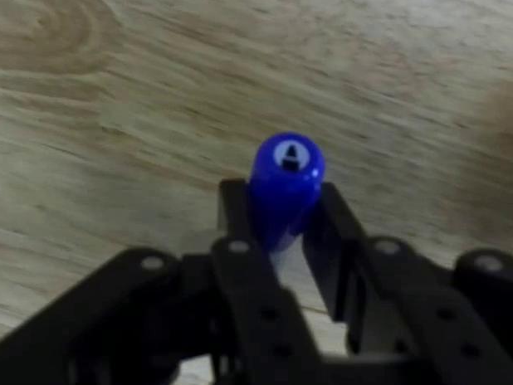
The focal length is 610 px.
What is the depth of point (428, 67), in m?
0.222
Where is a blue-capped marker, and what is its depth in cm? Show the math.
Pixel: (285, 182)
Edges: (248, 184), (316, 202)
Apparent size = sqrt((316 - 248)^2 + (202 - 184)^2) = 70 px
Real size: about 1.8 cm
Depth = focal length * real size / apparent size = 610 * 1.8 / 70 = 15.7 cm
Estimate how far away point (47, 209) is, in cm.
24.4
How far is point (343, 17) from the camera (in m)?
0.215
